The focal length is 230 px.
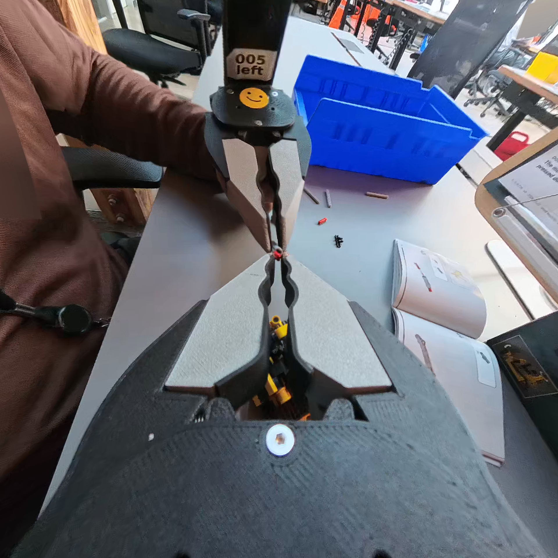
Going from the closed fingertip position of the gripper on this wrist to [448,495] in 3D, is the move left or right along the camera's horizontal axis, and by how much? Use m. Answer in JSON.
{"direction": "right", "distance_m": 0.031}

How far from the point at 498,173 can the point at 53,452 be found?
2.010 feet

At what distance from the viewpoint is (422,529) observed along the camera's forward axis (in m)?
0.039

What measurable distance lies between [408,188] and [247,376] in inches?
18.96

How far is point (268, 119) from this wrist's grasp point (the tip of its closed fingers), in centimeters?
13.3

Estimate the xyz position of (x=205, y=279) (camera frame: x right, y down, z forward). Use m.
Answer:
(-0.077, 0.001, 0.247)

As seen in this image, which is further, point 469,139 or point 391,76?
point 391,76

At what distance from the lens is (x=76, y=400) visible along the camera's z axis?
0.769 ft

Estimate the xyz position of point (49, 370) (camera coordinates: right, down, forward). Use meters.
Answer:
(-0.212, 0.084, 0.216)

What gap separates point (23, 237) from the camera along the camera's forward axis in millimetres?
204

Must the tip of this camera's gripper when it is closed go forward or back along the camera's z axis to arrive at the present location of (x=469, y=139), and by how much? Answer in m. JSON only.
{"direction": "forward", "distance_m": 0.222}

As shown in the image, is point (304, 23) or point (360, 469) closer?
point (360, 469)

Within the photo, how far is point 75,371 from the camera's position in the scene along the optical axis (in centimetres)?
23.4

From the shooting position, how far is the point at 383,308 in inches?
10.54

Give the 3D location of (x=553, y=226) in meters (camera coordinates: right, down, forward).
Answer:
(0.308, -0.059, 0.263)

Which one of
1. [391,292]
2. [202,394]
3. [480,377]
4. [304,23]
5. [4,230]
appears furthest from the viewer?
[304,23]

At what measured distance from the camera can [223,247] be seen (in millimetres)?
275

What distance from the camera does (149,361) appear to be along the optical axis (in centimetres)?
7.1

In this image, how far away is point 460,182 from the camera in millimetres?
489

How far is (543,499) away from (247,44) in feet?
1.391

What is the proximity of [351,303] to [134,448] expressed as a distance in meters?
0.080

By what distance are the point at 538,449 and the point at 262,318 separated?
30.0 cm

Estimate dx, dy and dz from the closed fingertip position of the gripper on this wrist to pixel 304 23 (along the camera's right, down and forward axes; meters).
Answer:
(0.145, -1.419, 1.161)

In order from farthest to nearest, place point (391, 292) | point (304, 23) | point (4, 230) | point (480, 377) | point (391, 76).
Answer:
point (304, 23)
point (391, 76)
point (391, 292)
point (480, 377)
point (4, 230)

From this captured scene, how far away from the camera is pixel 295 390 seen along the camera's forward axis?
0.517ft

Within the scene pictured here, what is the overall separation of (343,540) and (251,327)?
2.19 inches
